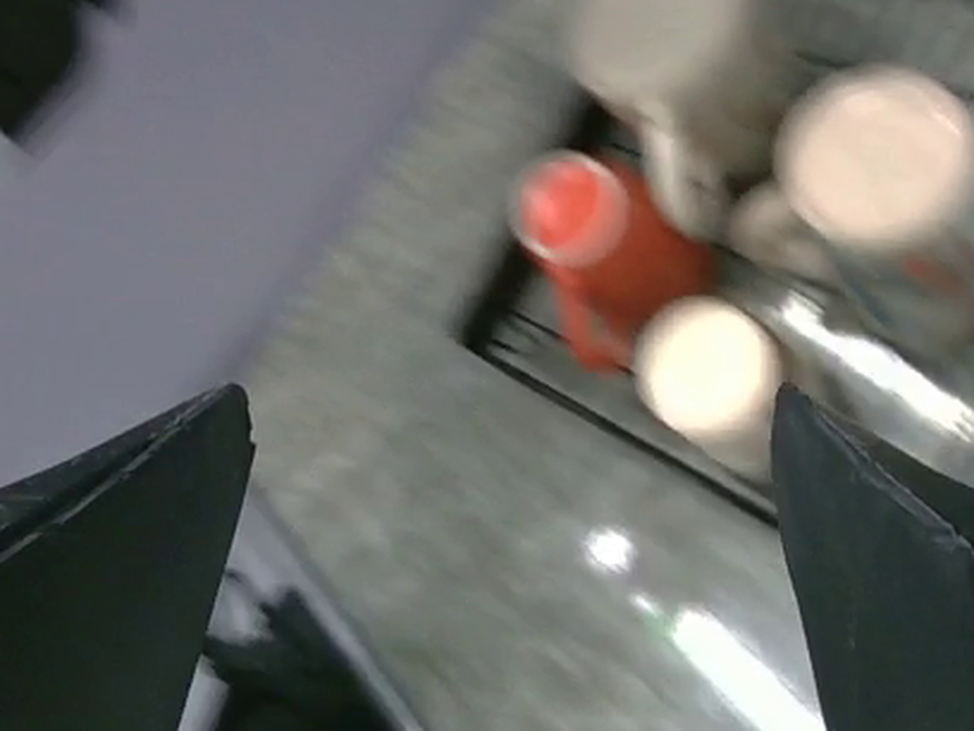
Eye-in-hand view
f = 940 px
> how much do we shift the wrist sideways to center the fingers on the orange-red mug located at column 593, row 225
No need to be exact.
From here, 3 cm to the right.
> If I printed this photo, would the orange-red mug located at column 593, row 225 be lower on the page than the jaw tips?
No.
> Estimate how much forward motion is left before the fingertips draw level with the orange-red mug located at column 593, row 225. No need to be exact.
25 cm.
